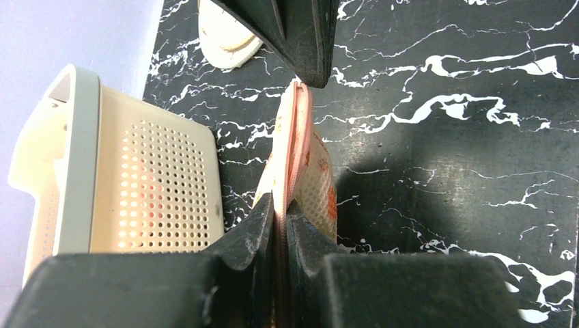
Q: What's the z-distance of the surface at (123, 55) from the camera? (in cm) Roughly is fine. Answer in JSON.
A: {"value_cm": 64}
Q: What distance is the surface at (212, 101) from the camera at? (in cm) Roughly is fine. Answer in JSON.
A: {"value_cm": 48}
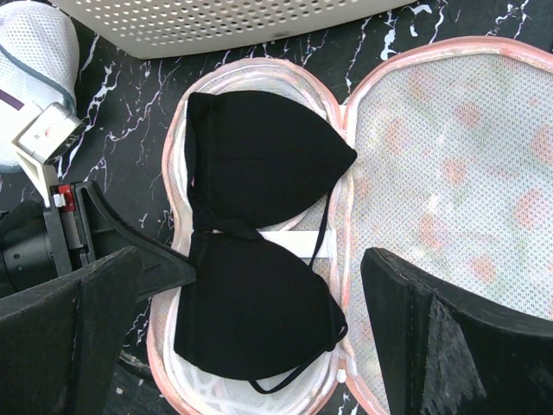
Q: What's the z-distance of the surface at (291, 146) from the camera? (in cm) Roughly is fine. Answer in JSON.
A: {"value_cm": 30}
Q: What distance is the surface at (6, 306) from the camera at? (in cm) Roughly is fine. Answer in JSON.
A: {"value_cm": 8}
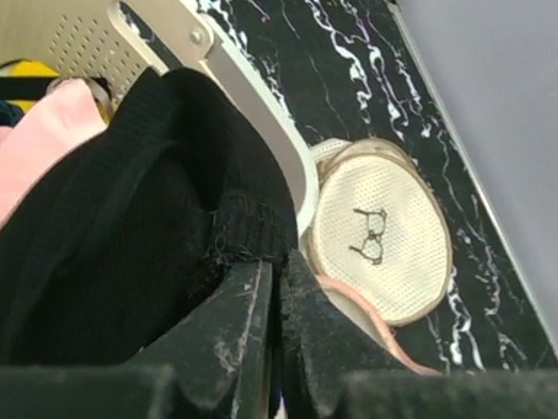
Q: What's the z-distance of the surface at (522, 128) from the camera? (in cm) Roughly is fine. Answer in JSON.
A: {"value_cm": 72}
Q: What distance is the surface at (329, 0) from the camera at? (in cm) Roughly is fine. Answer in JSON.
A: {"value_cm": 72}
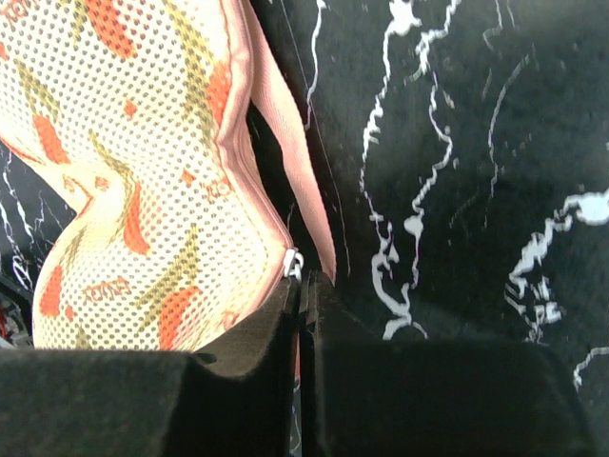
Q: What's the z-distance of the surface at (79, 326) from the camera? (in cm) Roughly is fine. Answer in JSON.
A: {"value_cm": 17}
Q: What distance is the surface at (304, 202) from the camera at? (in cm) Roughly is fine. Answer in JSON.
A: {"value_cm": 16}
